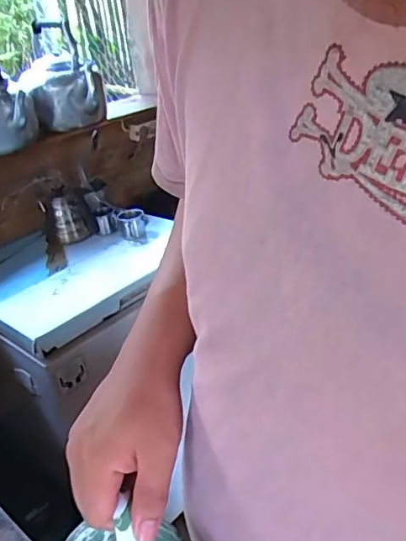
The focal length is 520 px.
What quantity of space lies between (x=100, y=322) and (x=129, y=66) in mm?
1857

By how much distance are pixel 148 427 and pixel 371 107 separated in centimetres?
25.9

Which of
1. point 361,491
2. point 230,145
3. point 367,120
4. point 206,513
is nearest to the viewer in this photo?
point 367,120

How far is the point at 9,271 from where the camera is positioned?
1262mm

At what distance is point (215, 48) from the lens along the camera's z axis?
0.291 metres

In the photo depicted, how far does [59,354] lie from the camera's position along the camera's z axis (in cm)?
104.9

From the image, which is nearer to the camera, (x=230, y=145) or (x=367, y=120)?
(x=367, y=120)

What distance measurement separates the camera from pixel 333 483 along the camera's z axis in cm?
26.5

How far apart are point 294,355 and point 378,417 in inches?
2.09

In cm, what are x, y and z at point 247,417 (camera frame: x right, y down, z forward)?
(2.7, 8.8, 30.9)

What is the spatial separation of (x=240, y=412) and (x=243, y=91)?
18.4 centimetres

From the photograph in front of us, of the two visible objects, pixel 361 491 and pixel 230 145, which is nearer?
pixel 361 491

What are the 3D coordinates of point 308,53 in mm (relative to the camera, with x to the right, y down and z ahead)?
(46, -93, 225)

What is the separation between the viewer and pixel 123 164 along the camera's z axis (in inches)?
66.20

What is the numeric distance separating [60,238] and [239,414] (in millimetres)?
1128

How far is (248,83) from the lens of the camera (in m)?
0.266

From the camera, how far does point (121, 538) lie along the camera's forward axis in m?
0.356

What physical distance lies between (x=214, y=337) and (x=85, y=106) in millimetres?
1236

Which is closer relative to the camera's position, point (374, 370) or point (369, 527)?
point (374, 370)

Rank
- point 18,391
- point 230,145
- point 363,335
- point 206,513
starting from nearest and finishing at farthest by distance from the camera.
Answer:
1. point 363,335
2. point 230,145
3. point 206,513
4. point 18,391

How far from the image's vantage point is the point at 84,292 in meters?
1.212

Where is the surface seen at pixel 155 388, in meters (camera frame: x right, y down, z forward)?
(-0.036, 0.088, 0.382)

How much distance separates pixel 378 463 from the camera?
23.8 centimetres
